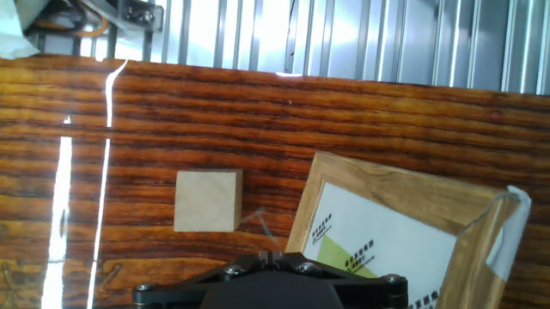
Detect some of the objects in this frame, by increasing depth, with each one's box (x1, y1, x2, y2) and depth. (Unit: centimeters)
- wooden picture frame: [286, 152, 521, 308]; 19.8 cm
- wooden block: [174, 170, 242, 232]; 37.2 cm

